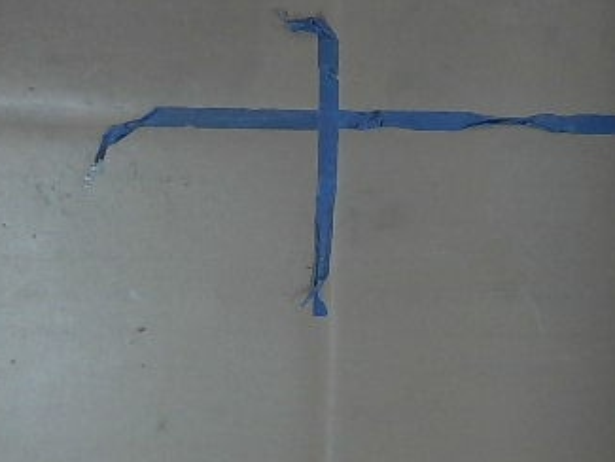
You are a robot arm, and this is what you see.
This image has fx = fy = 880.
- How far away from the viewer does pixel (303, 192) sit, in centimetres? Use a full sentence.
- From the lens, pixel (303, 192) is about 44.8 centimetres away.
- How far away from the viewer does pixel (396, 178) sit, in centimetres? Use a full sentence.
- From the lens, pixel (396, 178) is about 44.7 centimetres away.
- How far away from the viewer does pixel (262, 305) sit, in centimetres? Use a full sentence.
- From the lens, pixel (262, 305) is about 45.8 centimetres away.
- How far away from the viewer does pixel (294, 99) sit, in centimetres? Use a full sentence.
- From the lens, pixel (294, 99) is about 44.0 centimetres away.
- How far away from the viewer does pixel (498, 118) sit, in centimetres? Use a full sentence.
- From the lens, pixel (498, 118) is about 44.3 centimetres away.
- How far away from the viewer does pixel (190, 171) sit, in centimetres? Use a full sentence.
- From the lens, pixel (190, 171) is about 44.6 centimetres away.
